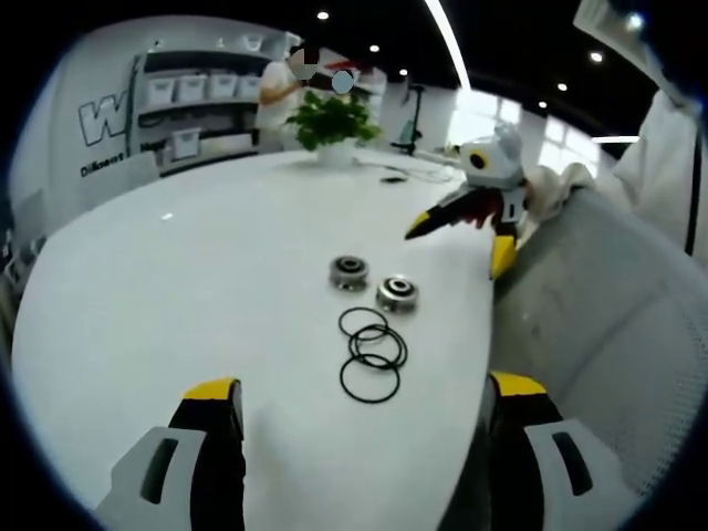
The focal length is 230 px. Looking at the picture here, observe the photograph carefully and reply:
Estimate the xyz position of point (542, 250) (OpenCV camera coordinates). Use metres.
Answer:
(0.260, -0.031, 0.264)

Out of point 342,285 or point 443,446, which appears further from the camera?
point 342,285

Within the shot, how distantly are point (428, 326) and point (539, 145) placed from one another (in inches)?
214.53

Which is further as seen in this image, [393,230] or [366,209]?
[366,209]

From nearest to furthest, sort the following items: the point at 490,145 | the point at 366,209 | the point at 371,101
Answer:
the point at 490,145 < the point at 366,209 < the point at 371,101

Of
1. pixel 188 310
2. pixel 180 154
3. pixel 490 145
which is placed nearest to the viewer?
pixel 188 310

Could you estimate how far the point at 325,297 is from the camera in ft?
0.758

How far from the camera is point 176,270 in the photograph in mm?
227

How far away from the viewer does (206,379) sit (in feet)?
0.436

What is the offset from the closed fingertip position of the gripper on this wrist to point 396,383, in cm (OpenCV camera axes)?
(2.3, 2.4, 4.5)

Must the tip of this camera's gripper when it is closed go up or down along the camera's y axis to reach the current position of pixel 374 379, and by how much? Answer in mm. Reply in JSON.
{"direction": "down", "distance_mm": 21}

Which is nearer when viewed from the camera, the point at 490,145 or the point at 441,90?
the point at 490,145

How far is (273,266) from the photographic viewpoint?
0.865 feet

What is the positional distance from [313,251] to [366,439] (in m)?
0.232

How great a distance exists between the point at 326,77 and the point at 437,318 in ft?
12.015

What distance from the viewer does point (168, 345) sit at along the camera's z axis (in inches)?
5.74

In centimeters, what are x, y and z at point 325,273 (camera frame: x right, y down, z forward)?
(-4.0, 0.2, 26.4)

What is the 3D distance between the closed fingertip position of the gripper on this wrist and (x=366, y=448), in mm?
51

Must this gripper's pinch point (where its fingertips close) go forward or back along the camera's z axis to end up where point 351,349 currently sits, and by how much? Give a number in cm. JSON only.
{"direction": "forward", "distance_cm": 6.5}

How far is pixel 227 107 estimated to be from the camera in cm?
180.4

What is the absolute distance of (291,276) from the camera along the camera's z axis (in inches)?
9.91

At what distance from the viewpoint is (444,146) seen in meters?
4.207

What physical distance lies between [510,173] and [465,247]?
17.1 centimetres

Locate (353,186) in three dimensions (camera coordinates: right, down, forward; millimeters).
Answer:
(-21, -233, 612)

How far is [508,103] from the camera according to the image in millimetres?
3229

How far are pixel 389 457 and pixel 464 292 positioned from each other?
0.679 feet

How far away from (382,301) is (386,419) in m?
0.114
